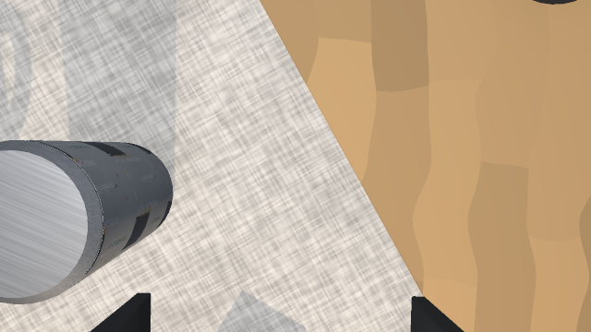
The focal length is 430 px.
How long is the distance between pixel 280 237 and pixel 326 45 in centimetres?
13.3

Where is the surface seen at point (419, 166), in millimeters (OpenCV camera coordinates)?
(85, 0, 297)

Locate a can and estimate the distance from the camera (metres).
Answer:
(73, 211), 0.169 metres

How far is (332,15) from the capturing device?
0.29 meters

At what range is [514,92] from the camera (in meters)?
0.30

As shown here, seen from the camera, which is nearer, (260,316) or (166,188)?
(166,188)

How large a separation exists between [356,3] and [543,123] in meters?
0.15

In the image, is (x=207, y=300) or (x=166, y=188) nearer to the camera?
(x=166, y=188)

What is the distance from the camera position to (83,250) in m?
0.17

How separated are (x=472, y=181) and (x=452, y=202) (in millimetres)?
20

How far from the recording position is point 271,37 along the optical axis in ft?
0.95

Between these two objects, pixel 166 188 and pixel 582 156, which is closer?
pixel 166 188

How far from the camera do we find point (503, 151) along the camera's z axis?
298 millimetres

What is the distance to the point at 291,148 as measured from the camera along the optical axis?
0.961 feet

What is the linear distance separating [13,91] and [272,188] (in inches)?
7.16

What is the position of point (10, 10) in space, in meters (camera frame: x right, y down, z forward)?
(-0.186, -0.101, 0.282)

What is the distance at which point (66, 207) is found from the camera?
16.9 cm

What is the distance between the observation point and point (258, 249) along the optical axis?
0.968 feet
